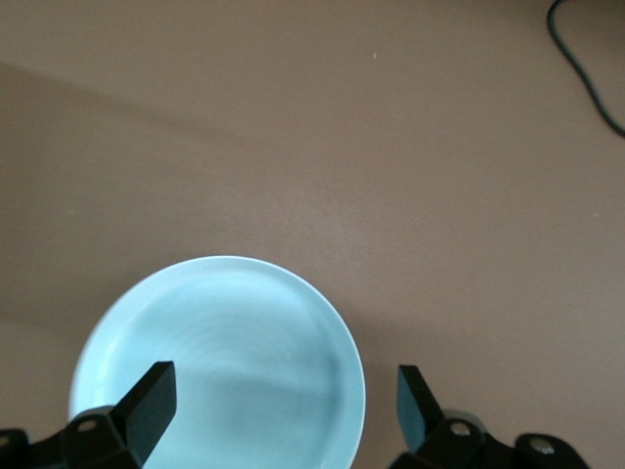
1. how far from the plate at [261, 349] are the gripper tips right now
about 98 mm
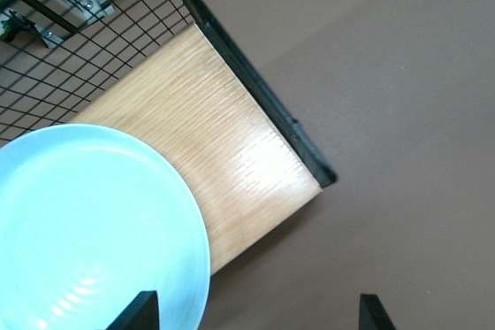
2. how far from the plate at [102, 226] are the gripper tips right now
about 143 mm
